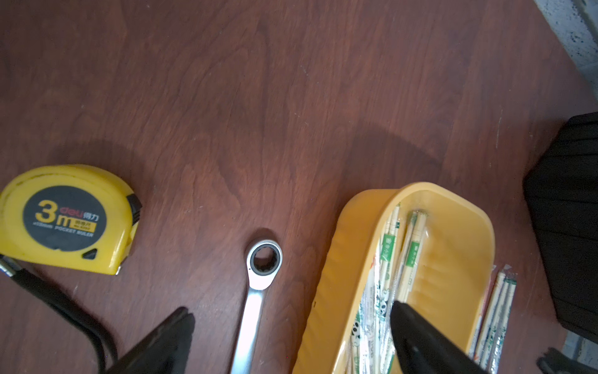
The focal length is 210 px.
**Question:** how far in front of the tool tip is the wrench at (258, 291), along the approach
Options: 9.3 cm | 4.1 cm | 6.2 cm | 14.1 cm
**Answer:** 6.2 cm

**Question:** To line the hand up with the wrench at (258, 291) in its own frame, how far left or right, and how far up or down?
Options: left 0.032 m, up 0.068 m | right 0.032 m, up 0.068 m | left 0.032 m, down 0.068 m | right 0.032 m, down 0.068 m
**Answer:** left 0.032 m, down 0.068 m

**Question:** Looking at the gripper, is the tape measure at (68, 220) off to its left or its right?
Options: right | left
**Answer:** left

